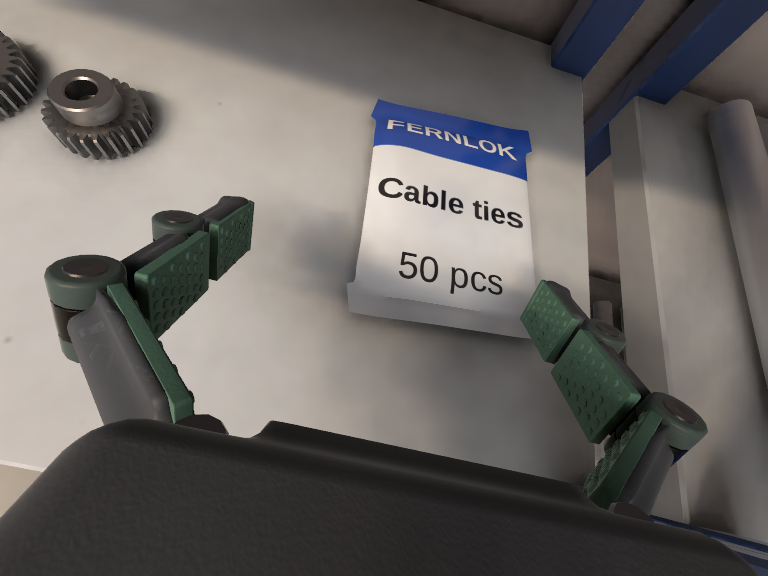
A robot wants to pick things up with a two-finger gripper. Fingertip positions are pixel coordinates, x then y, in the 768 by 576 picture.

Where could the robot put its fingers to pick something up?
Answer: [[37, 148], [165, 104]]

